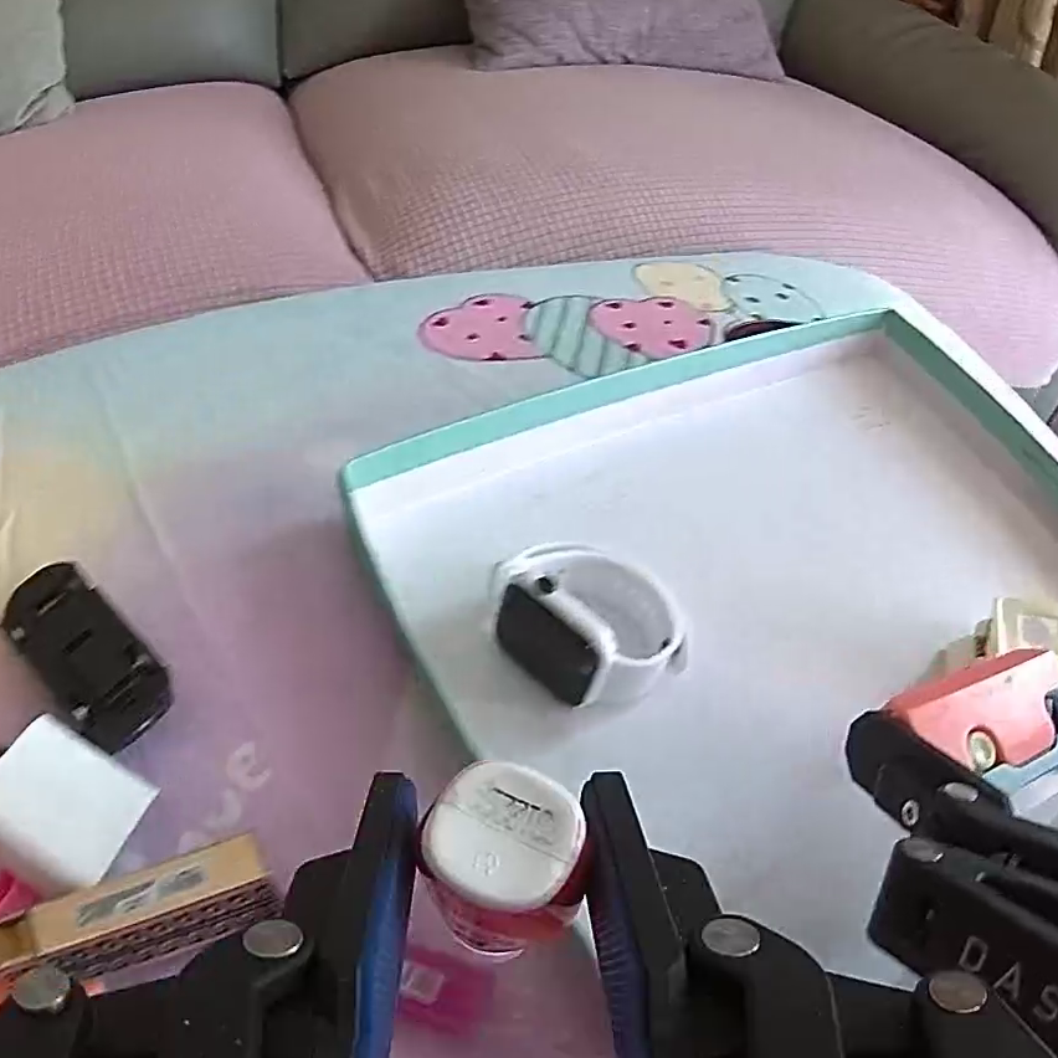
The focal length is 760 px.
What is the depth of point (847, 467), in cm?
30.1
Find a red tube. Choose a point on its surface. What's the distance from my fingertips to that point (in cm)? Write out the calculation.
Where the fingertips would meet: at (488, 800), depth ≈ 13.1 cm
Red tube: at (506, 851), depth ≈ 10.1 cm
Forward = object depth − fingertip depth = 10.1 − 13.1 = -3.0 cm
Right of the fingertips ≈ 0.2 cm
Down from the fingertips ≈ 0.0 cm
Distance = √(forward² + right² + down²) = √((-3.0)² + 0.2² + 0.0²) = 3.0 cm
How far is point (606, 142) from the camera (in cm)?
51.6
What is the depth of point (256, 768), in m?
0.217
